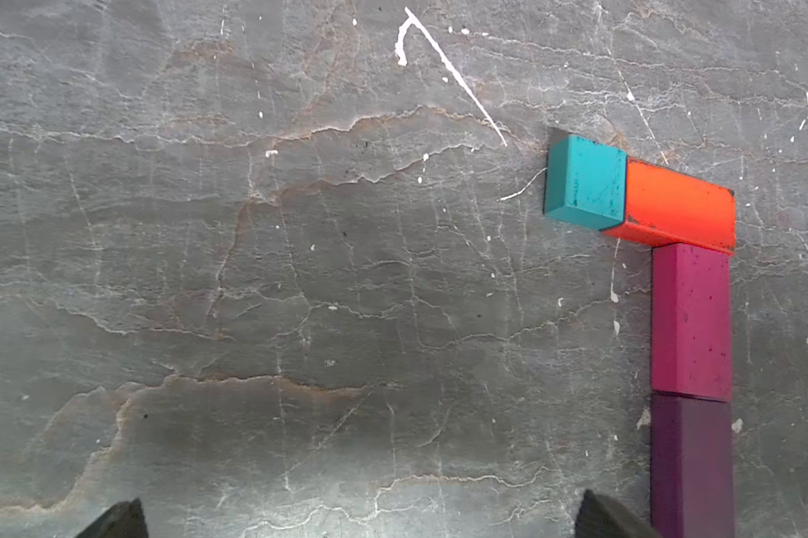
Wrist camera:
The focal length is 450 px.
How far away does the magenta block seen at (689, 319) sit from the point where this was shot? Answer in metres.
0.193m
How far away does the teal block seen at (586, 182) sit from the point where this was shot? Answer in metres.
0.189m
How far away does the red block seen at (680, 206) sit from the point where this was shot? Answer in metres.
0.199m
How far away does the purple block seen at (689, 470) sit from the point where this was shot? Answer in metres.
0.184m
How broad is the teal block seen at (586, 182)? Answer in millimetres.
34mm
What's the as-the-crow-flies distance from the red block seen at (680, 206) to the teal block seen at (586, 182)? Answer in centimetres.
4.8cm
